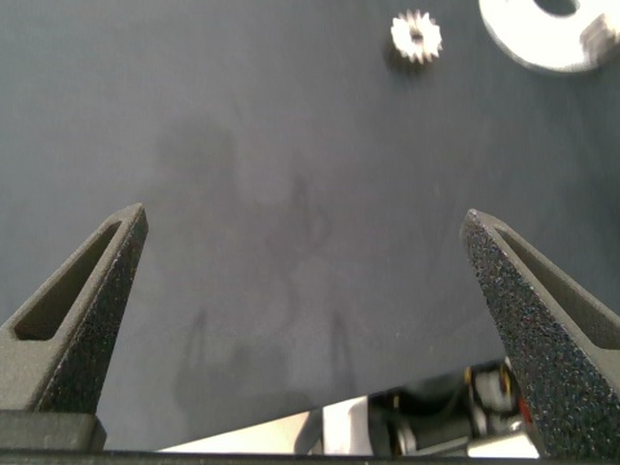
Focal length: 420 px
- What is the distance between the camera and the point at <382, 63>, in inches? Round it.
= 15
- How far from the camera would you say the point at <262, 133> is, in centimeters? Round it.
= 35
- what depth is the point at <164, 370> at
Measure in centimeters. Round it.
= 30
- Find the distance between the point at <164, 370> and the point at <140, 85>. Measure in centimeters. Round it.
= 24
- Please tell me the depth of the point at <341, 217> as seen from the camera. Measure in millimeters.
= 349
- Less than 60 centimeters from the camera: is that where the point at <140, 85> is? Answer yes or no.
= yes
